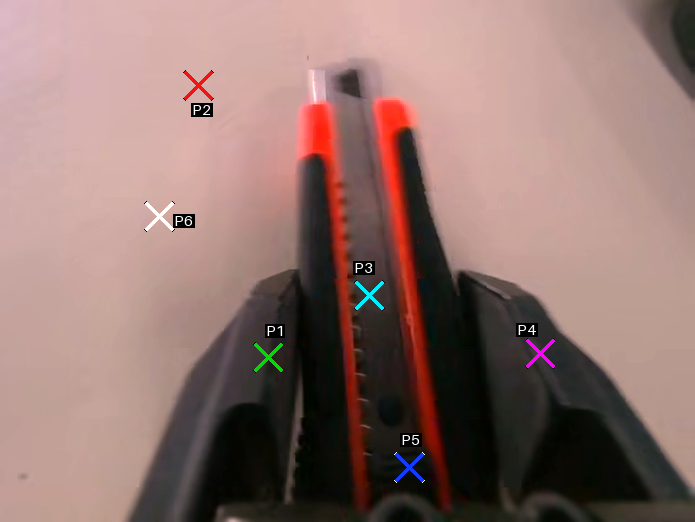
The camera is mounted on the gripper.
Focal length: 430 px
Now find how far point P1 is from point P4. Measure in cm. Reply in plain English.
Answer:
The straight-line distance between point P4 and point P1 is 4.1 centimetres.
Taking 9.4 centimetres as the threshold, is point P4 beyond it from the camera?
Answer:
Nope.
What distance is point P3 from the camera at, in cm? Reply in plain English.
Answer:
The z-distance from the camera to point P3 is 8.6 centimetres.
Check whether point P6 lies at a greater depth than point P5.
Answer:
Yep.
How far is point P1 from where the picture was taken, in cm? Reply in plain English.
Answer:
Along the camera's viewing axis, point P1 is 6.6 centimetres out.
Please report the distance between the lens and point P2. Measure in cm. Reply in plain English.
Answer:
Along the camera's viewing axis, point P2 is 12.6 centimetres out.
